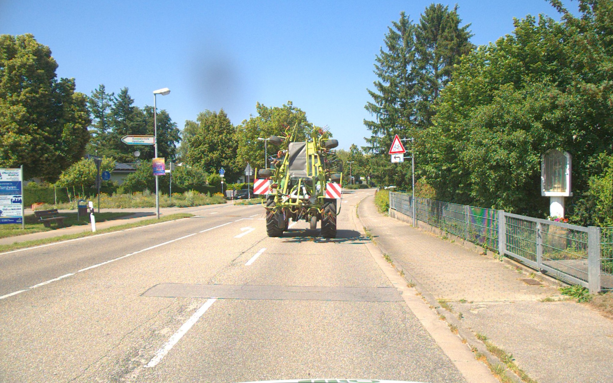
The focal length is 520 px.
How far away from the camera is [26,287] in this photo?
324 inches

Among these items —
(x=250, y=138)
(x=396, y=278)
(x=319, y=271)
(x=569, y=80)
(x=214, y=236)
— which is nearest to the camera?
(x=396, y=278)

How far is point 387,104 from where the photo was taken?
58085 mm

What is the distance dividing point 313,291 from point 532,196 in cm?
645

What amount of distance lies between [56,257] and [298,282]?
6.37 m

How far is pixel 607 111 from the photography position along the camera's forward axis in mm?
9947

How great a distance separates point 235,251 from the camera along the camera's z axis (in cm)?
1304

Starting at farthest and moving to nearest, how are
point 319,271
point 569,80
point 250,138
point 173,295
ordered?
1. point 250,138
2. point 569,80
3. point 319,271
4. point 173,295

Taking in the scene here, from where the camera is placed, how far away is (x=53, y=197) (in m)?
53.7

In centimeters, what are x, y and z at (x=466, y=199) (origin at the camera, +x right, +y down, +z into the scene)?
(438, 28, 1458)

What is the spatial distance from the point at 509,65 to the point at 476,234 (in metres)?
3.88

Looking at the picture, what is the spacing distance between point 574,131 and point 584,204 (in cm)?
157

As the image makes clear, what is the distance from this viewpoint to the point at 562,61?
11279 mm

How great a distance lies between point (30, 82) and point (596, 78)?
2609 centimetres

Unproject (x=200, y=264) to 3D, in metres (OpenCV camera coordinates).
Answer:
(-2.36, 1.53, 10.90)

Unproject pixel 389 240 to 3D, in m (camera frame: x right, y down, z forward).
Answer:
(2.38, 1.52, 15.80)

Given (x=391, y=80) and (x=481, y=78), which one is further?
(x=391, y=80)

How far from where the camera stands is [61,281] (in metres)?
8.74

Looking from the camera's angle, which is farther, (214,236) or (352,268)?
(214,236)

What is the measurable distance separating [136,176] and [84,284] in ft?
171

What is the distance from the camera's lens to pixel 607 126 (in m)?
10.6

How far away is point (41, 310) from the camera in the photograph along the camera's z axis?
6561mm

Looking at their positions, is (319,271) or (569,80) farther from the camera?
(569,80)
